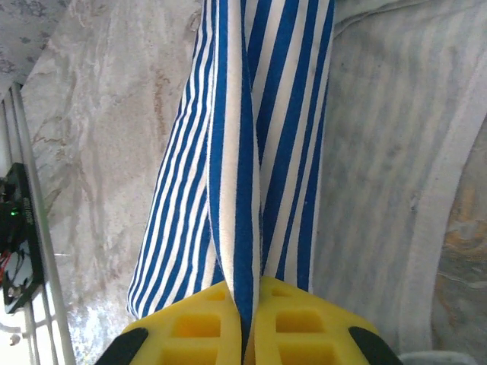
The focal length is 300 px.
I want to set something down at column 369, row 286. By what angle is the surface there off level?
0 deg.
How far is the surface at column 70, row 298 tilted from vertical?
90 deg.
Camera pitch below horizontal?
53 deg.
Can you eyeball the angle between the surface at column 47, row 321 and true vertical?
89 deg.
